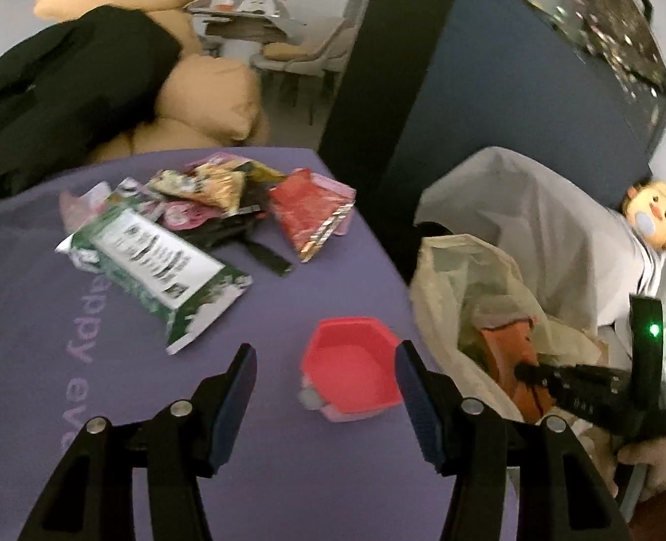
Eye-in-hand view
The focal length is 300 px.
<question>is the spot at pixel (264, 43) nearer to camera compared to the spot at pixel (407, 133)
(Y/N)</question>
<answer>N</answer>
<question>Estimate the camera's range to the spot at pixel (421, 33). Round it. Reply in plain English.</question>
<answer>The estimated depth of the spot at pixel (421, 33) from the camera is 35 centimeters.</answer>
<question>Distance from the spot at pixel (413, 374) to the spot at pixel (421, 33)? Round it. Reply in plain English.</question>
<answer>The distance from the spot at pixel (421, 33) to the spot at pixel (413, 374) is 50 centimeters.</answer>
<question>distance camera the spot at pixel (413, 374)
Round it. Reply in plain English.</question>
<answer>The image puts the spot at pixel (413, 374) at a depth of 9 centimeters.</answer>
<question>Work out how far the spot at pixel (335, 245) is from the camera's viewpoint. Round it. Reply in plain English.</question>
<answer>The depth of the spot at pixel (335, 245) is 30 centimeters.</answer>
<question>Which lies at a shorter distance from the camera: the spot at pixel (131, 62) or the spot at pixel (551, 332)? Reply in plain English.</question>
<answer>Of the spot at pixel (131, 62) and the spot at pixel (551, 332), the camera is closer to the spot at pixel (551, 332).</answer>
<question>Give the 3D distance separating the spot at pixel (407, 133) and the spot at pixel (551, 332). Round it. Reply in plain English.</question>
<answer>Between the spot at pixel (407, 133) and the spot at pixel (551, 332), the distance is 36 centimeters.</answer>
